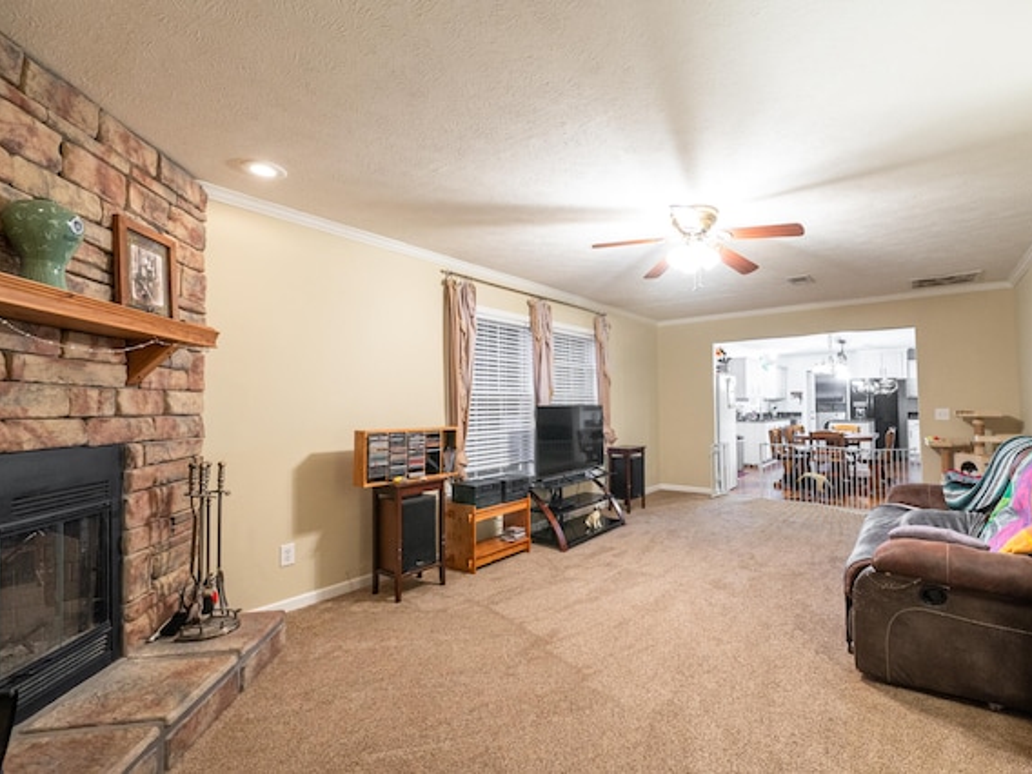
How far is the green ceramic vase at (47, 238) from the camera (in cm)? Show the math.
Opposite edges: (46, 199), (46, 285)
True span ≈ 29.8 cm
Span in the image = 285 − 199 = 86 px
Focal length ≈ 510 px
Distance = focal length × true span / span in the image = 510 × 29.8 / 86 = 176.7 cm
